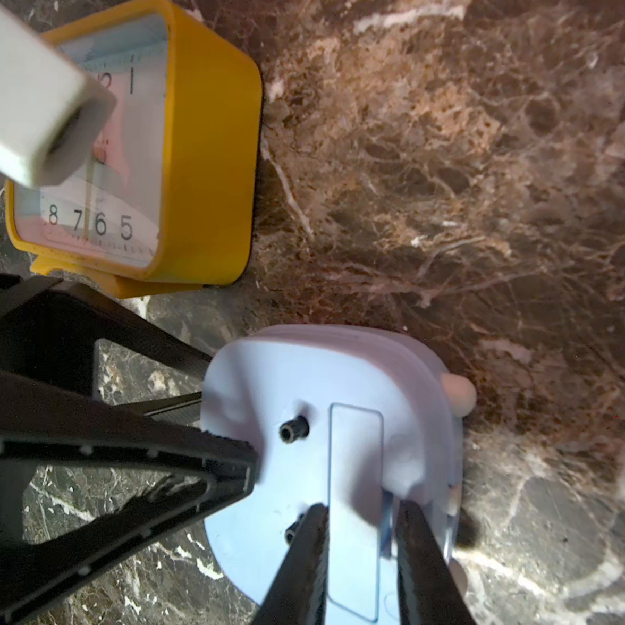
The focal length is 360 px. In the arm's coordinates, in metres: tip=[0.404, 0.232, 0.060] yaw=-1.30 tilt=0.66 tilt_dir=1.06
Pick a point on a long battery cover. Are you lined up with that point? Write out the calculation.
Long battery cover: at (353, 484)
Spot straight below the gripper: (369, 509)
Gap right in the picture: about -0.005 m
Gap up in the picture: about 0.005 m
Picture right, in the arm's axes = (cos(yaw), sin(yaw)) = (cos(-1.30), sin(-1.30)) = (0.267, -0.964)
Picture up, in the arm's axes = (-sin(yaw), cos(yaw)) = (0.964, 0.267)
Move = gap right * picture right + gap up * picture up = -0.005 * (0.267, -0.964) + 0.005 * (0.964, 0.267) = (0.003, 0.006) m
Target = tip + move = (0.404, 0.232) + (0.003, 0.006) = (0.407, 0.238) m
Distance to move = sqrt(0.003^2 + 0.006^2) = 0.007 m
Lined up (within 0.02 m)? 0.007 < 0.02, so yes
